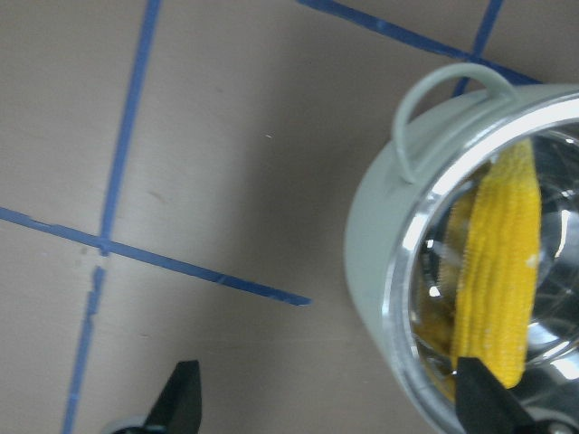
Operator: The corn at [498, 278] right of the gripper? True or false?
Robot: True
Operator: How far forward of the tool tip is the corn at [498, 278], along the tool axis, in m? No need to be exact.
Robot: 0.14 m
